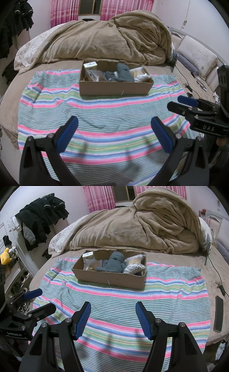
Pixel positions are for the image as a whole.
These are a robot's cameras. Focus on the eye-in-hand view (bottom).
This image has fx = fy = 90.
At what distance from the camera does the striped towel at pixel column 128, row 294 appear, in millimetres?
Answer:
About 263 mm.
Figure out whether the grey-blue cloth at pixel column 113, row 263 or the small white carton at pixel column 88, row 255 is nearer the camera.
Answer:
The grey-blue cloth.
Report the depth value at the cardboard box at pixel column 109, row 279. I need it in millimetres.
Answer:
About 275 mm.
Estimate how far from the lens the heaped tan blanket at pixel column 143, row 229 is. I need it in millimetres.
Answer:
About 409 mm.
Do you think point column 134, row 318 or point column 124, row 242 is closer to the camera?
Answer:
Point column 134, row 318.
For this image, determine the depth of point column 51, row 313. I need it in millimetres.
Answer:
About 110 mm.
Work out how far point column 99, row 326 is from the camera's viewpoint. I need it in millimetres.
Answer:
About 229 mm.
